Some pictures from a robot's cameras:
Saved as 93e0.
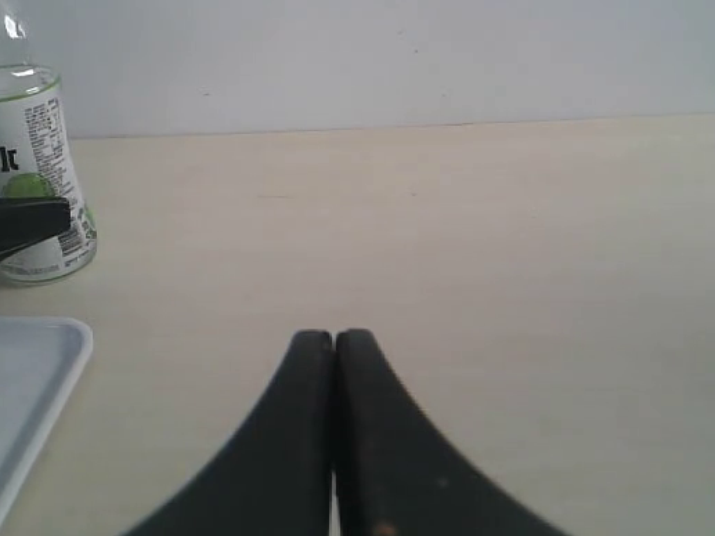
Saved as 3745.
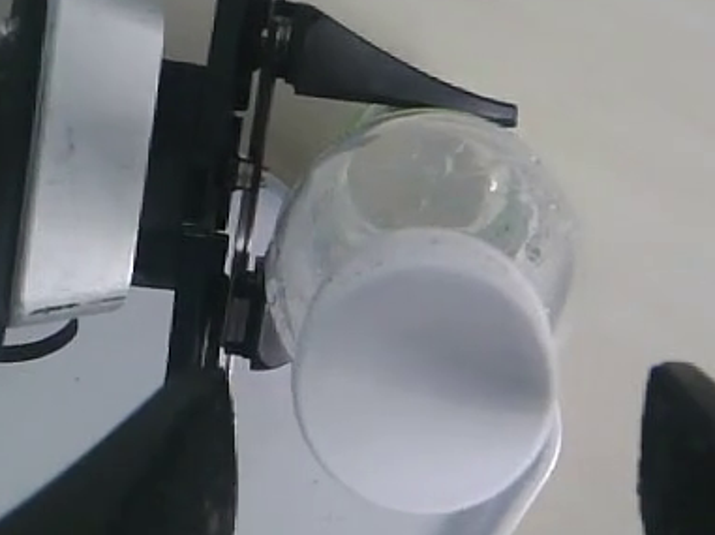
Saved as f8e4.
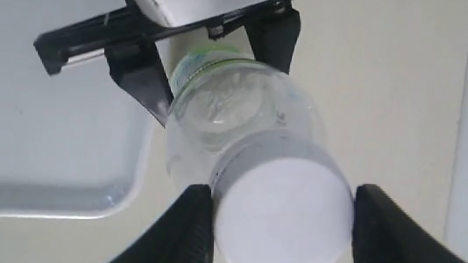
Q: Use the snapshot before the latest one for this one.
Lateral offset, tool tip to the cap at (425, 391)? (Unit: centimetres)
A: Left: 0.2cm
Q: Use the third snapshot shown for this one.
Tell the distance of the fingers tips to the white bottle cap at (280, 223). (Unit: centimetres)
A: 2.5cm
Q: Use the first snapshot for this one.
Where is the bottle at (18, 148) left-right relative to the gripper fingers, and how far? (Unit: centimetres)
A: Left: 18.6cm
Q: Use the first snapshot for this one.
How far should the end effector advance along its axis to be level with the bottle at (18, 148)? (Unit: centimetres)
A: 30.1cm
